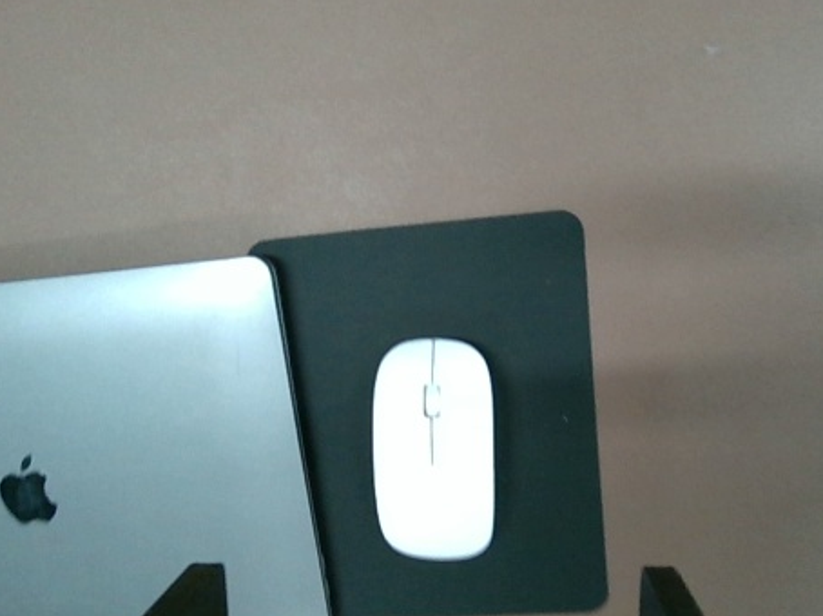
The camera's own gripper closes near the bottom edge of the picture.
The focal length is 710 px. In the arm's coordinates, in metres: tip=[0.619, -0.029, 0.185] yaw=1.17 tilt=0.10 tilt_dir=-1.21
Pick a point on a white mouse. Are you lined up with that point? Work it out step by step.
White mouse: pixel (432, 383)
Going straight down, the gripper lands at: (483, 410)
Error right in the picture ≈ -0.024 m
Error up in the picture ≈ 0.013 m
Picture right, in the arm's axes = (cos(yaw), sin(yaw)) = (cos(1.17), sin(1.17)) = (0.390, 0.921)
Picture up, in the arm's axes = (-sin(yaw), cos(yaw)) = (-0.921, 0.390)
Move = error right · picture right + error up · picture up = -0.024 · (0.390, 0.921) + 0.013 · (-0.921, 0.390) = (-0.021, -0.017) m
Target = tip + move = (0.619, -0.029) + (-0.021, -0.017) = (0.598, -0.046) m
Distance to move = √((-0.021)² + (-0.017)²) = 0.027 m
Lined up (within 0.02 m)? 0.027 ≥ 0.02, so no
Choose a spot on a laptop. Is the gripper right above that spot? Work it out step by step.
Laptop: pixel (95, 428)
Going straight down, the gripper lands at: (483, 410)
Error right in the picture ≈ -0.196 m
Error up in the picture ≈ -0.010 m
Picture right, in the arm's axes = (cos(yaw), sin(yaw)) = (cos(1.17), sin(1.17)) = (0.390, 0.921)
Picture up, in the arm's axes = (-sin(yaw), cos(yaw)) = (-0.921, 0.390)
Move = error right · picture right + error up · picture up = -0.196 · (0.390, 0.921) + (-0.010) · (-0.921, 0.390) = (-0.067, -0.184) m
Target = tip + move = (0.619, -0.029) + (-0.067, -0.184) = (0.552, -0.213) m
Distance to move = √((-0.067)² + (-0.184)²) = 0.196 m
Lined up (within 0.02 m)? 0.196 ≥ 0.02, so no
